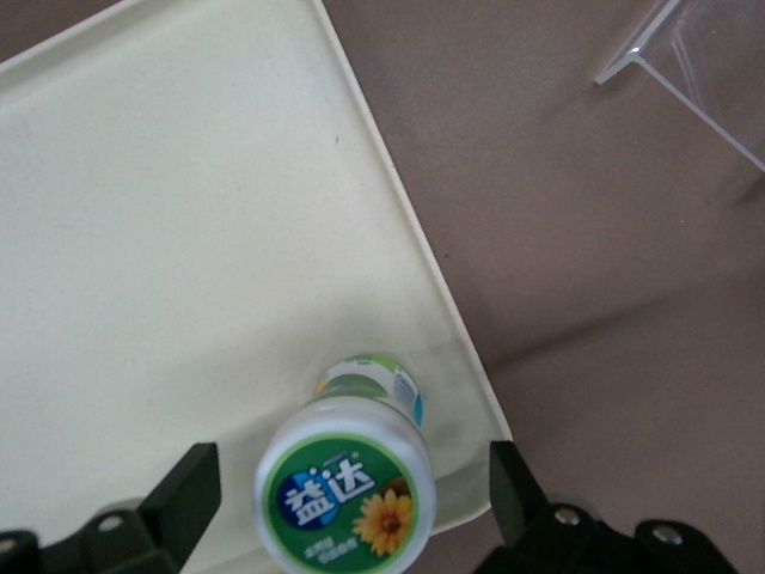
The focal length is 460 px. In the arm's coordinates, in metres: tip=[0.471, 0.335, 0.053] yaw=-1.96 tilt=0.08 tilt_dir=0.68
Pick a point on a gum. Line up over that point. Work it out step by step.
Gum: at (344, 493)
Going straight down, the gripper lands at: (358, 445)
Error right in the image ~ -0.002 m
Error up in the image ~ -0.006 m
Image right, in the arm's axes = (cos(yaw), sin(yaw)) = (cos(-1.96), sin(-1.96)) = (-0.379, -0.925)
Image up, in the arm's axes = (-sin(yaw), cos(yaw)) = (0.925, -0.379)
Move = error right * image right + error up * image up = -0.002 * (-0.379, -0.925) + (-0.006) * (0.925, -0.379) = (-0.005, 0.004) m
New position = tip + move = (0.471, 0.335) + (-0.005, 0.004) = (0.466, 0.339) m
Length of the move = sqrt((-0.005)**2 + 0.004**2) = 0.006 m
Lined up before the move (within 0.02 m)? 0.006 < 0.02, so yes
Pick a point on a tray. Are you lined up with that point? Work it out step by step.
Tray: at (179, 239)
Going straight down, the gripper lands at: (358, 445)
Error right in the image ~ -0.090 m
Error up in the image ~ 0.071 m
Image right, in the arm's axes = (cos(yaw), sin(yaw)) = (cos(-1.96), sin(-1.96)) = (-0.379, -0.925)
Image up, in the arm's axes = (-sin(yaw), cos(yaw)) = (0.925, -0.379)
Move = error right * image right + error up * image up = -0.090 * (-0.379, -0.925) + 0.071 * (0.925, -0.379) = (0.100, 0.056) m
New position = tip + move = (0.471, 0.335) + (0.100, 0.056) = (0.571, 0.391) m
Length of the move = sqrt(0.100**2 + 0.056**2) = 0.115 m
Lined up (within 0.02 m)? 0.115 >= 0.02, so no
